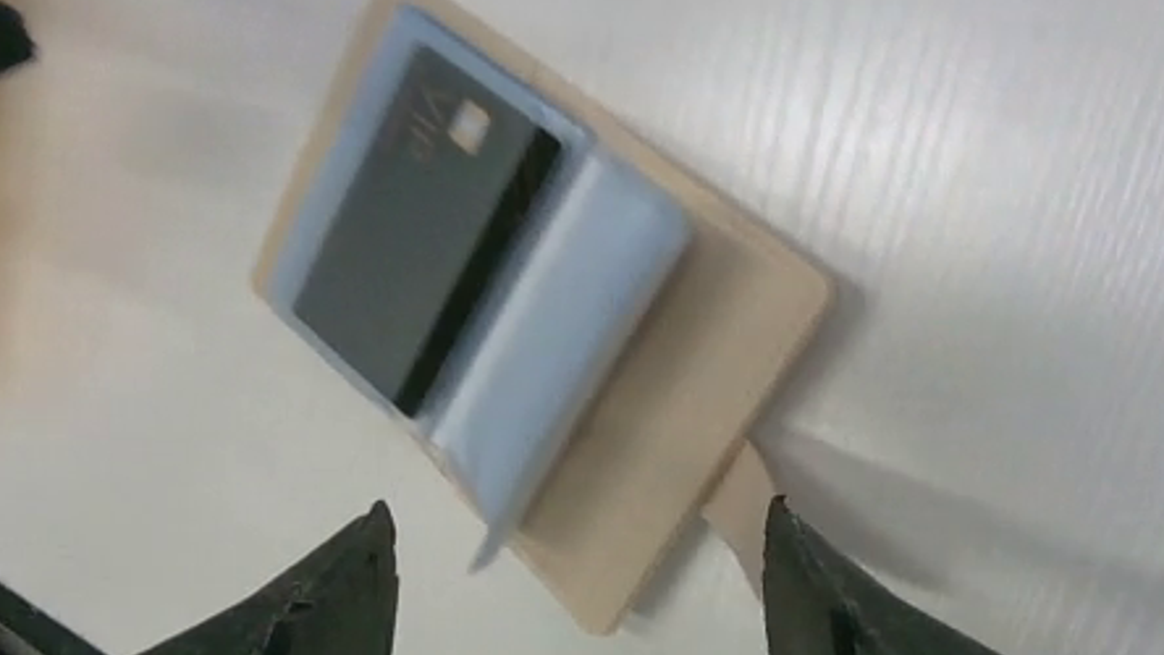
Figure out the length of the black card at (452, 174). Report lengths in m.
approximately 0.084 m
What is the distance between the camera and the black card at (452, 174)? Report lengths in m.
approximately 0.264 m
